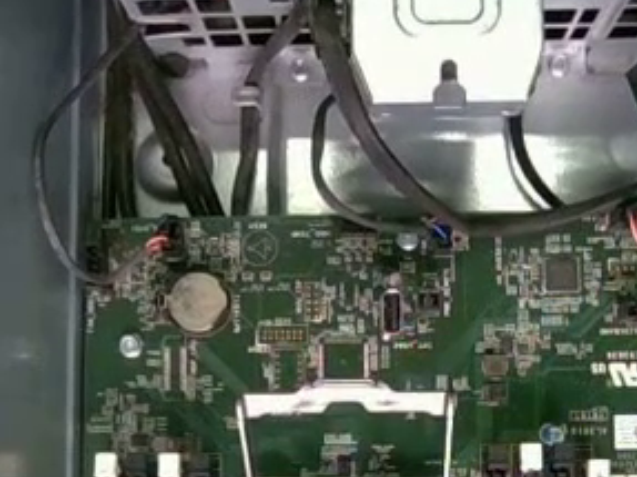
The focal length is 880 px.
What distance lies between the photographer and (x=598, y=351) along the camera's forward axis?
0.289 m

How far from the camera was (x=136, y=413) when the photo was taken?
29.4 centimetres

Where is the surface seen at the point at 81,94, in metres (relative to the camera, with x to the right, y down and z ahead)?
(-0.076, -0.045, 0.290)

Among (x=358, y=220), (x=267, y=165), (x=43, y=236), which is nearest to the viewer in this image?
(x=43, y=236)

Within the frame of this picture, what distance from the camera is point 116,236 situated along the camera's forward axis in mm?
307

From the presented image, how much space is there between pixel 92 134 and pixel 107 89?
0.019 m

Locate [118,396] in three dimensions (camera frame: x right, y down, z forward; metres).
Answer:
(-0.068, 0.054, 0.296)

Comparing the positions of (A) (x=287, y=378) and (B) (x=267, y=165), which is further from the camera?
(B) (x=267, y=165)

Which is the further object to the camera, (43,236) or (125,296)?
(125,296)

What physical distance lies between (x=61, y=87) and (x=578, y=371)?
0.637ft

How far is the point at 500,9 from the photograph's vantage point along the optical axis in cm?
22.8

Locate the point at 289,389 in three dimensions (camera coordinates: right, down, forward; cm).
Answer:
(-1.0, 5.1, 29.3)

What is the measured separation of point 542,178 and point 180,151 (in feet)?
0.424

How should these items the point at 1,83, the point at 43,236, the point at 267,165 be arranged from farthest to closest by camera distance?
the point at 267,165 → the point at 43,236 → the point at 1,83

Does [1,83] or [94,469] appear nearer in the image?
[1,83]

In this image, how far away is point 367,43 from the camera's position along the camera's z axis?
0.228 m

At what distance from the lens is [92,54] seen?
31.9 cm

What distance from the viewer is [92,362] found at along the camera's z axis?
0.979 feet

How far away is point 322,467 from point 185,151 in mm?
122

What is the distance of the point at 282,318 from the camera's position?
11.72 inches

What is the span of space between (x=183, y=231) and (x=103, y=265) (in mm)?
31

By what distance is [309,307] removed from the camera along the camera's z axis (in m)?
0.298

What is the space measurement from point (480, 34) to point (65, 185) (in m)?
0.145
